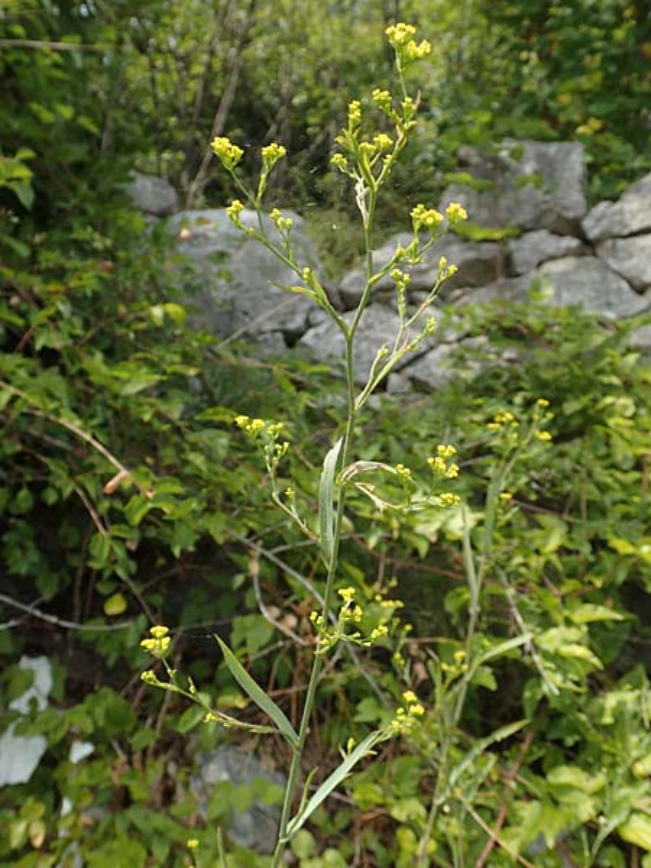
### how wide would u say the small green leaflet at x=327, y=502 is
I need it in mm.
7

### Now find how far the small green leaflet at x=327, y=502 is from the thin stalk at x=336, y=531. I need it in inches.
0.5

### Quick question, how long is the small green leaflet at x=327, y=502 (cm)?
5.9

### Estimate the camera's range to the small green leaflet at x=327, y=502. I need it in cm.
49.0

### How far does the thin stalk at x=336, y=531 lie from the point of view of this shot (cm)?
48.9

